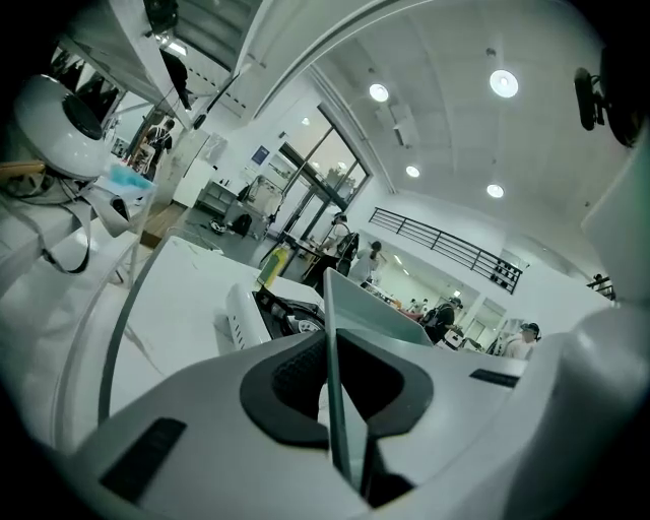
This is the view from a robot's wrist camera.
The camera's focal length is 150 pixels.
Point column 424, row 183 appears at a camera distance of five hundred thirteen centimetres.
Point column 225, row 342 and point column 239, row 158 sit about four hundred eighteen centimetres from each other.
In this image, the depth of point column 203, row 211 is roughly two hundred eighty-eight centimetres.
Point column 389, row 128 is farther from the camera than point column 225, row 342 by three hundred fifty-seven centimetres.
